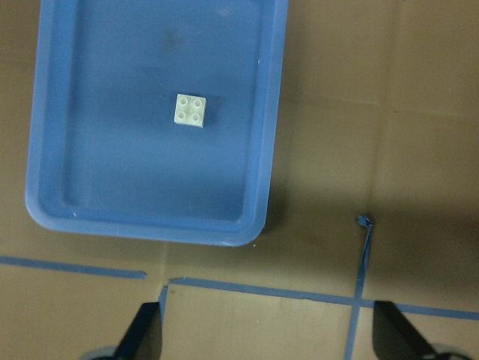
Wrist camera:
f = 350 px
the blue tray at pixel x=117, y=170 left/right of gripper - left
the blue tray at pixel x=117, y=170 up/down from approach axis (gripper frame) - up 41 millimetres
forward gap from fingertips along the approach axis to the white block at pixel x=190, y=106 - 247 millimetres
